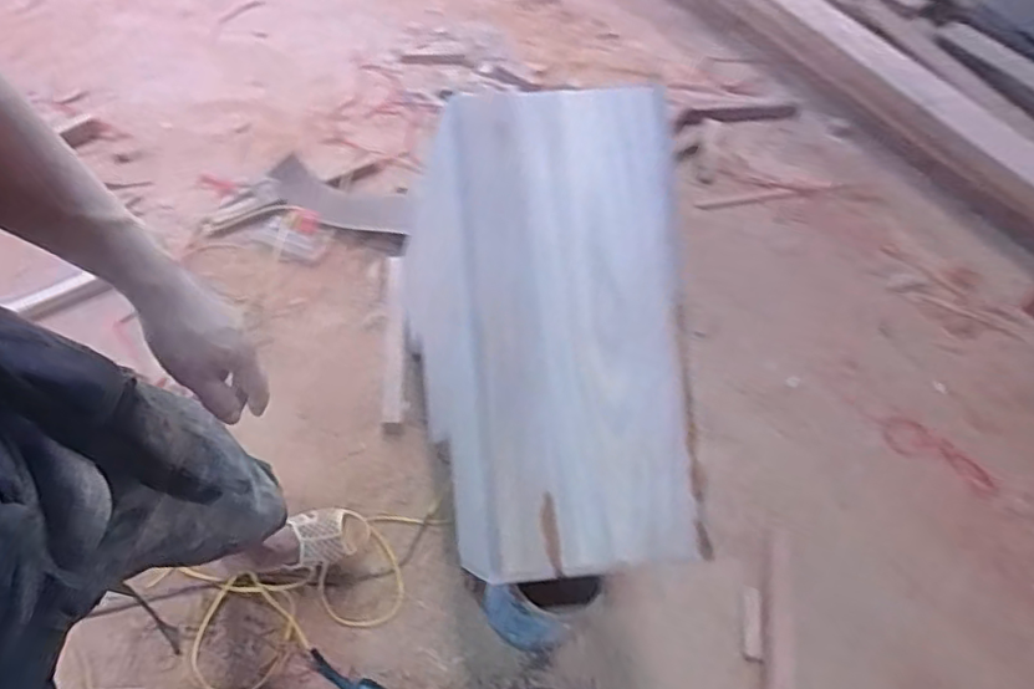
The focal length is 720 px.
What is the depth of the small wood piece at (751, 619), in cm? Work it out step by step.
Endpoints: (751, 586), (752, 661)
True size ≈ 13.6 cm
Apparent size = √((752 − 751)² + (661 − 586)²) = 75 px
Distance from the camera = focal length × true size / apparent size = 720 × 13.6 / 75 = 130.6 cm
